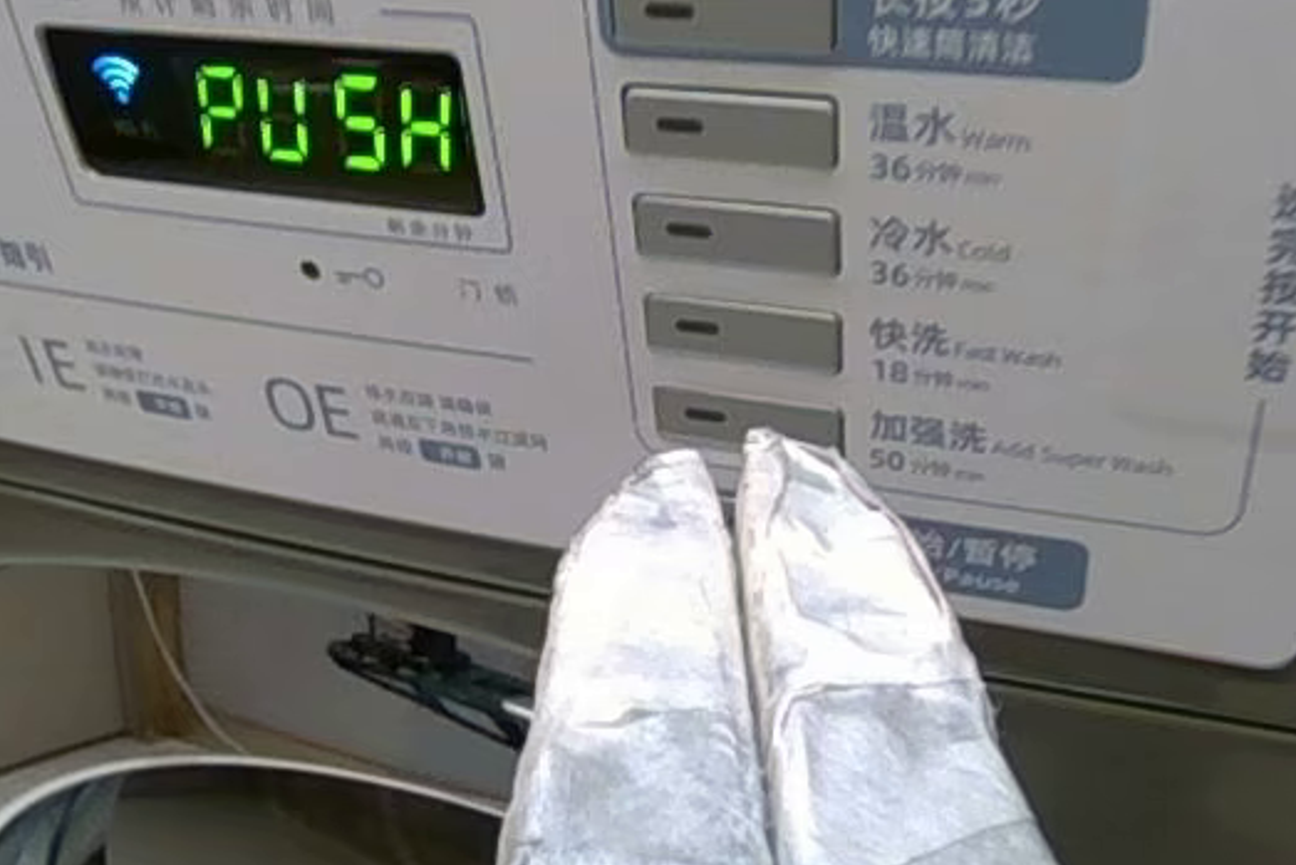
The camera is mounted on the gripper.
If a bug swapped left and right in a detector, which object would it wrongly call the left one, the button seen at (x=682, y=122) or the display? the button
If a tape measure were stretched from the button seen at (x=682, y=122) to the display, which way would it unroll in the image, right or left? left
